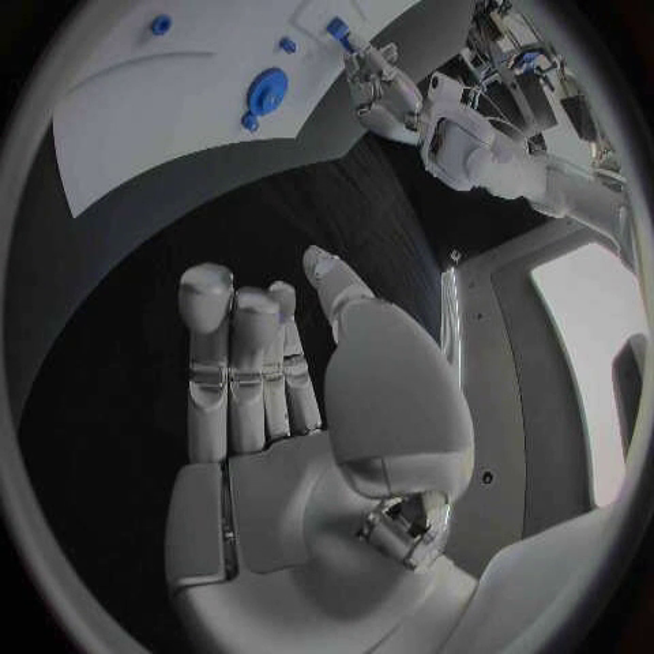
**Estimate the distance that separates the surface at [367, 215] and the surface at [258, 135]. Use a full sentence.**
The surface at [258, 135] lies at a distance from the surface at [367, 215] of about 1.19m.

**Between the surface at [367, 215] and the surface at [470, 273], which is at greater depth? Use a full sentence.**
Between the surface at [367, 215] and the surface at [470, 273], the object deeper in the scene is the surface at [470, 273].

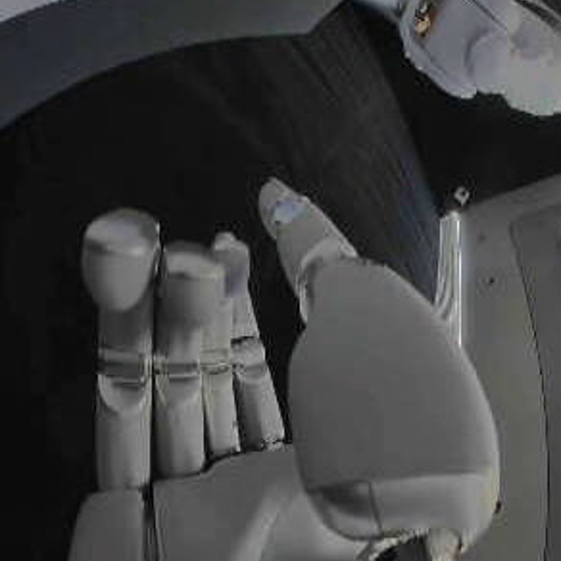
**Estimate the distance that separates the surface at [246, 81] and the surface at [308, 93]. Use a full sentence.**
The surface at [308, 93] lies at a distance from the surface at [246, 81] of about 0.39m.

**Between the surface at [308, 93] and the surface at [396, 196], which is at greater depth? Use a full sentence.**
Between the surface at [308, 93] and the surface at [396, 196], the object deeper in the scene is the surface at [396, 196].

